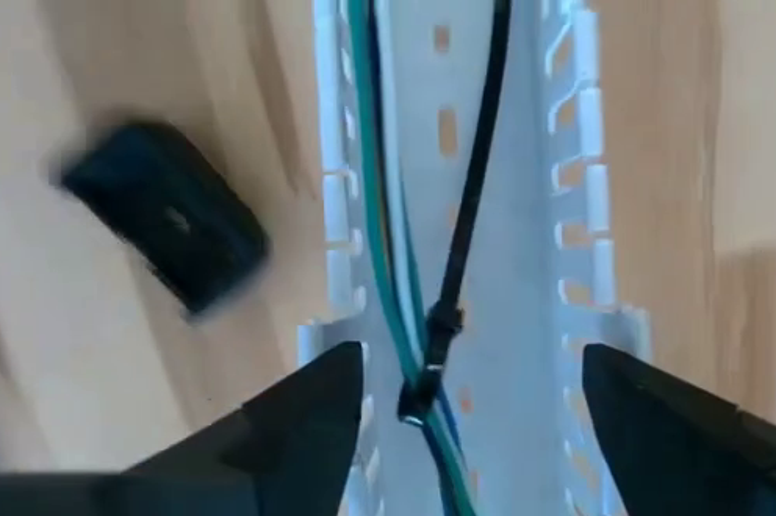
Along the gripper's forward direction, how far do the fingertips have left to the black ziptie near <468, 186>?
Estimated 8.5 cm.
